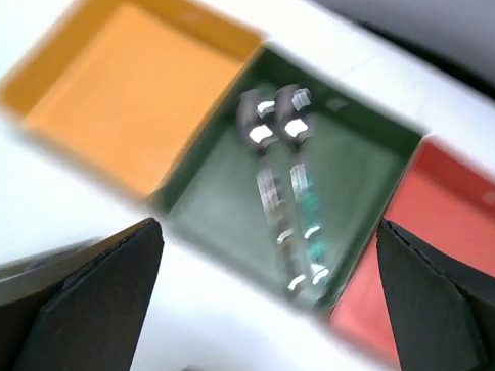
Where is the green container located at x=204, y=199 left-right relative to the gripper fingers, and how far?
For the green container located at x=204, y=199: 3.1 inches to the left.
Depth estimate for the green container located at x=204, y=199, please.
About 16.2 inches from the camera.
